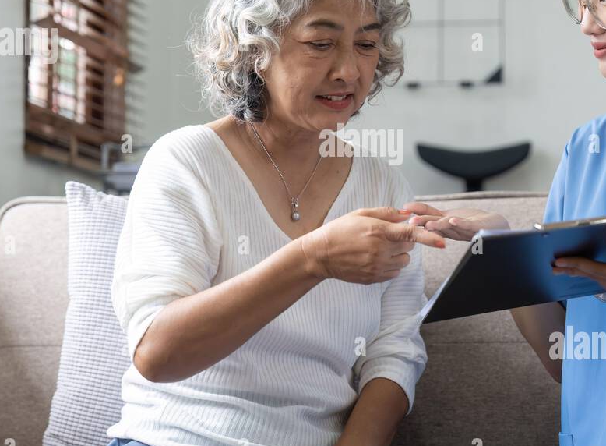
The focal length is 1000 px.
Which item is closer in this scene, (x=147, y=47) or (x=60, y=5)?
(x=60, y=5)

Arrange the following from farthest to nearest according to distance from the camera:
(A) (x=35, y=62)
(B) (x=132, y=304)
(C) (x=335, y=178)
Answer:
(A) (x=35, y=62) → (C) (x=335, y=178) → (B) (x=132, y=304)

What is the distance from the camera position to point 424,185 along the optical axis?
312 cm

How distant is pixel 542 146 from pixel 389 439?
1.92 meters

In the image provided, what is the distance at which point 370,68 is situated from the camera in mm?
1363

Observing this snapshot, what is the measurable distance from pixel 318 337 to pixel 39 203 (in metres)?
0.75

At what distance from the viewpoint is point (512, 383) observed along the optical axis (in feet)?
5.13

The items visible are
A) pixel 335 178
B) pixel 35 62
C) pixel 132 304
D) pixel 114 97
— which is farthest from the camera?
pixel 114 97

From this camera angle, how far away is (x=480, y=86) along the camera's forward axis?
3122 mm

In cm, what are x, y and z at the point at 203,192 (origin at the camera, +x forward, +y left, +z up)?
(127, 12, 4)

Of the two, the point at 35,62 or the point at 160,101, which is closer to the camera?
the point at 35,62

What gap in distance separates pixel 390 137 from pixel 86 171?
3.33 feet

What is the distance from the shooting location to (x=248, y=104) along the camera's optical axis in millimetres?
1388

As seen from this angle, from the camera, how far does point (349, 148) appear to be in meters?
1.48

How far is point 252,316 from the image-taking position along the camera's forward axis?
3.71 ft

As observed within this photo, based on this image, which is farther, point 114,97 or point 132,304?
point 114,97

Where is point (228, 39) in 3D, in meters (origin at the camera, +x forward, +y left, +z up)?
(1.39, 0.10, 0.25)

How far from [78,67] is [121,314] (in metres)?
1.51

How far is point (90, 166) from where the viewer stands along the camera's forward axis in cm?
261

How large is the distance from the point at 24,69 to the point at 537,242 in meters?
1.62

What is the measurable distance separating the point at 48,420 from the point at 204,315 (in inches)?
25.5

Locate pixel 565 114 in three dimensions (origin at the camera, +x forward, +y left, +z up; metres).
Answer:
(3.07, -0.82, 0.34)

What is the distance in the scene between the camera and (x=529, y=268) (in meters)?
0.96
